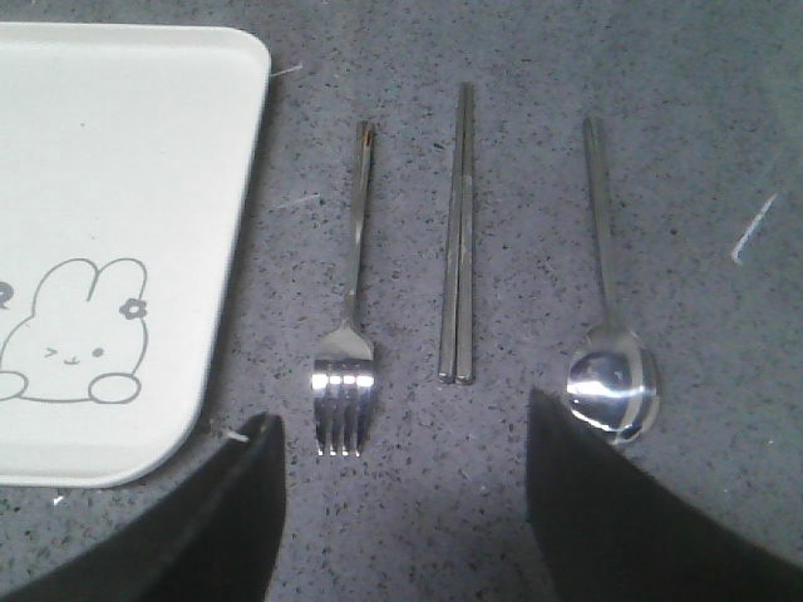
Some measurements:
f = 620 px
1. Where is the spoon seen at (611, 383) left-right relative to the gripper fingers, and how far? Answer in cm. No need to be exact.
right by 8
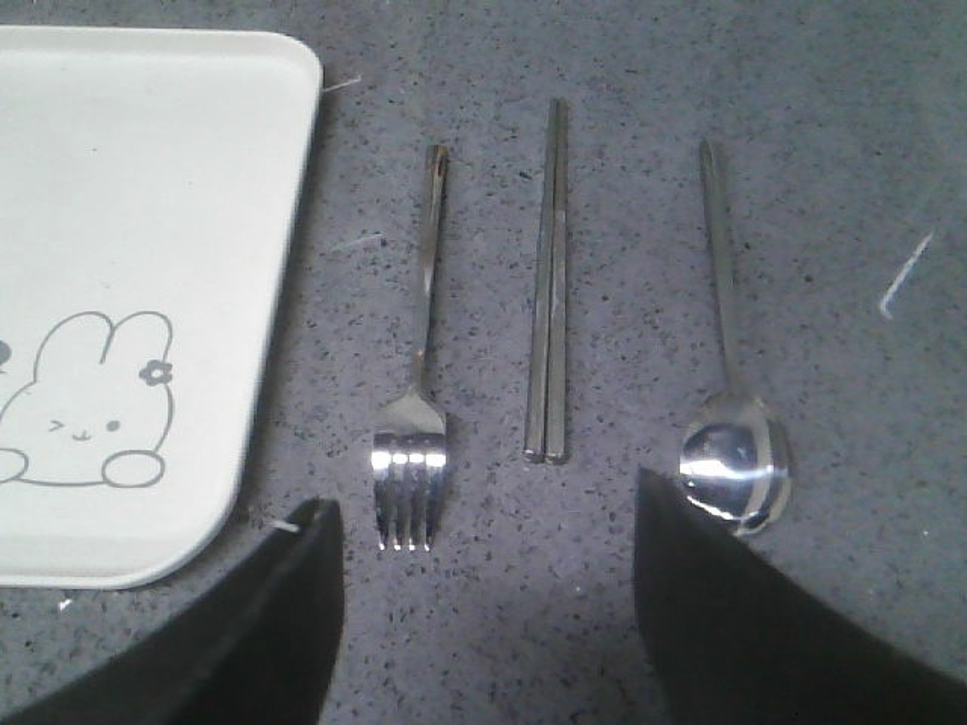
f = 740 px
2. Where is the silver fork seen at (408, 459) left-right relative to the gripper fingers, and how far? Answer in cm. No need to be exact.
left by 3
